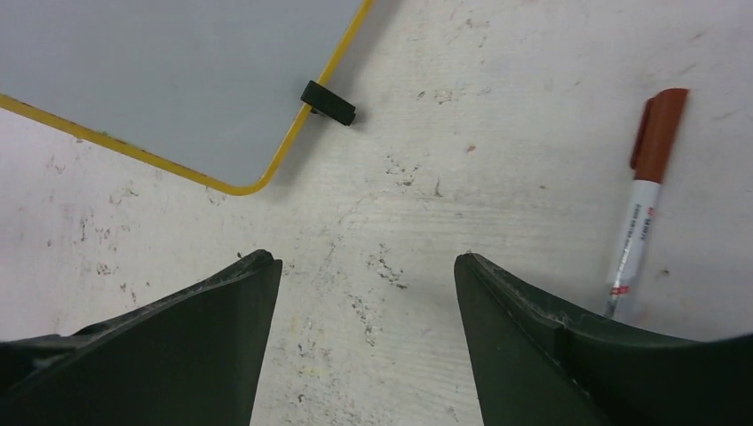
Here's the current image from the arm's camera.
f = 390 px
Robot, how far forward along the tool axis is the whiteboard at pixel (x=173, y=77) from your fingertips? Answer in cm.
~9.9 cm

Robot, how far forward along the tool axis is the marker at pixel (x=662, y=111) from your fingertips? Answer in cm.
~5.8 cm

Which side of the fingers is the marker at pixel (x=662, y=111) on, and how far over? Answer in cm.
12.9 cm to the right

